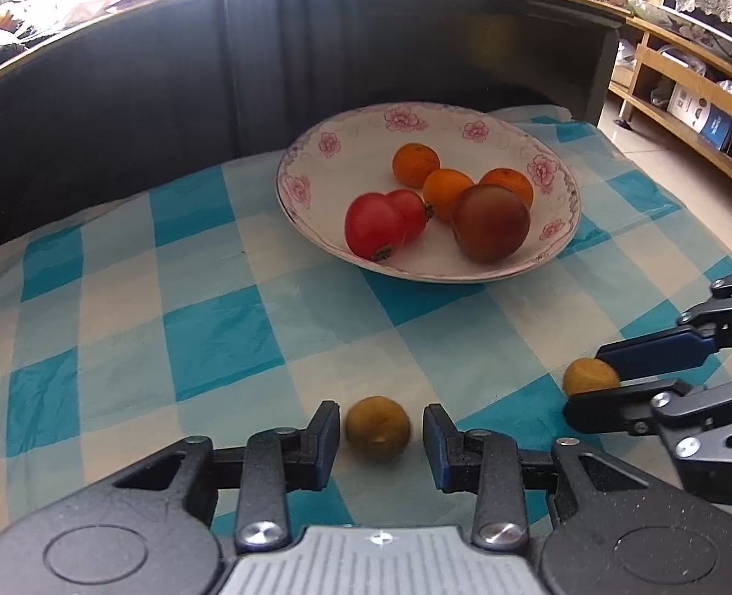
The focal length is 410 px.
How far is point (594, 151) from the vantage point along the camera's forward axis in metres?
0.31

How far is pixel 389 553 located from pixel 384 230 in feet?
0.50

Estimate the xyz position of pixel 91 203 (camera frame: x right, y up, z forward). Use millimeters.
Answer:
(-208, 73, 251)

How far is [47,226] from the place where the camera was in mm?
240

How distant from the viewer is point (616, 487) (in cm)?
7.1

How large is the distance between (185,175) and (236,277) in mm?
107

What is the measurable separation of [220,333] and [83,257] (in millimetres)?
128

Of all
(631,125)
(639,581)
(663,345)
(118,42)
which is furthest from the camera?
(631,125)

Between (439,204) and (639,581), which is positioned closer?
(639,581)

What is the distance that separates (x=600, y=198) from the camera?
0.27m

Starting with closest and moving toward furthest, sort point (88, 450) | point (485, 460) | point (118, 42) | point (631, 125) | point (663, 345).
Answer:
point (485, 460), point (663, 345), point (88, 450), point (118, 42), point (631, 125)

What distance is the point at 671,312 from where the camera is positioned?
197mm

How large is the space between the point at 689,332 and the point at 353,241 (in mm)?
151

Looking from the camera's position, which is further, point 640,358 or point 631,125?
point 631,125

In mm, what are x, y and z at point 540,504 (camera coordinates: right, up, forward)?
(69, -81, 135)

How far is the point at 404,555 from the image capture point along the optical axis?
0.05 m

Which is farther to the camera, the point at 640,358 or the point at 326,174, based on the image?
the point at 326,174

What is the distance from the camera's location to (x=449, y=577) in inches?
1.90

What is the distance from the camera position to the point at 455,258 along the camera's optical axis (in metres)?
0.22

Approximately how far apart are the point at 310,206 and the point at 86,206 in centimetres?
18.2

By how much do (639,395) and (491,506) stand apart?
0.244 ft

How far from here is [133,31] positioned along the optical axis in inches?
6.95

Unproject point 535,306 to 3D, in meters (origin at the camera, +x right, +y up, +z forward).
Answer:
(0.090, -0.004, 0.204)
